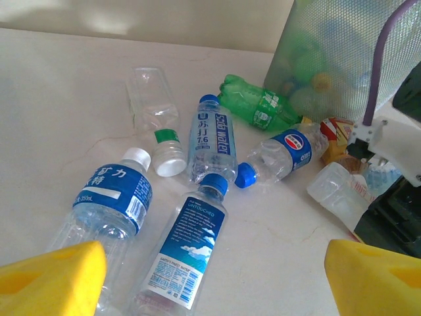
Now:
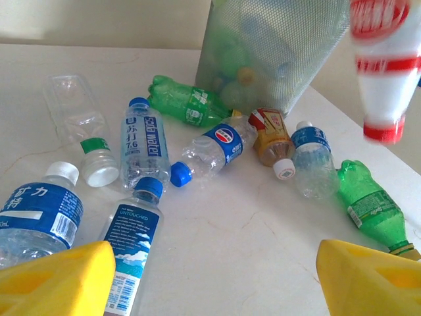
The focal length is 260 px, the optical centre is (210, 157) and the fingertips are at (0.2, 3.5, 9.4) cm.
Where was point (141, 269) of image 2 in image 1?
[205, 265]
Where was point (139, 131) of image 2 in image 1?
[210, 127]
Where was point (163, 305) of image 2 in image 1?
[219, 305]
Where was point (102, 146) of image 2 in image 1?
[173, 138]
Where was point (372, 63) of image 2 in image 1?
out of view
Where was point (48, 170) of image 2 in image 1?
[125, 154]
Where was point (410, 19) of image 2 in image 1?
out of view
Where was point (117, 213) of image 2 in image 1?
[185, 205]
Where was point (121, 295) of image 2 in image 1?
[184, 287]
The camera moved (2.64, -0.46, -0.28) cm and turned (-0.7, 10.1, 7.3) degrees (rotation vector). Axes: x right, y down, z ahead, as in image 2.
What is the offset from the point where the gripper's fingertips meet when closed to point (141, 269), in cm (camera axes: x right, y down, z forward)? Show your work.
Match in image 1: (205, 265)
Lens distortion: small
With the camera's turn undone = (205, 265) rotated by (0.7, -10.1, -7.3) degrees = (173, 266)
Shift in x = 173 - 141 = 32 px
Pixels from centre = 173 - 210 = -37 px
Depth = (focal length * move right - pixels from centre * move ahead) / shift = (260 * 2.64 - (-37) * (-0.28)) / 32 = (686.4 - 10.36) / 32 = 676.04 / 32 = 21.1 cm
Right of the camera = (x - centre x) * depth / focal length = (141 - 210) * 21.1 / 260 = -5.6 cm
Down from the camera = (y - centre y) * depth / focal length = (269 - 157) * 21.1 / 260 = 9.1 cm
From the fingertips = (right, down, depth) - fingertips = (-5.6, 9.1, 21.1) - (0.2, 3.5, 9.4) = (-5.8, 5.6, 11.7) cm
Is that point where the fingertips would close? no
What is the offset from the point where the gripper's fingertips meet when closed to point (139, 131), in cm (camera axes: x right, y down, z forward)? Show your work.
Match in image 1: (210, 127)
Lens distortion: small
With the camera's turn undone = (210, 127) rotated by (0.7, -10.1, -7.3) degrees = (160, 126)
Shift in x = 160 - 139 = 21 px
Pixels from centre = 160 - 210 = -50 px
Depth = (focal length * move right - pixels from centre * move ahead) / shift = (260 * 2.64 - (-50) * (-0.28)) / 21 = (686.4 - 14) / 21 = 672.4 / 21 = 32.0 cm
Right of the camera = (x - centre x) * depth / focal length = (139 - 210) * 32.0 / 260 = -8.7 cm
Down from the camera = (y - centre y) * depth / focal length = (131 - 157) * 32.0 / 260 = -3.2 cm
From the fingertips = (right, down, depth) - fingertips = (-8.7, -3.2, 32.0) - (0.2, 3.5, 9.4) = (-8.9, -6.7, 22.6) cm
Is that point where the fingertips would close? no
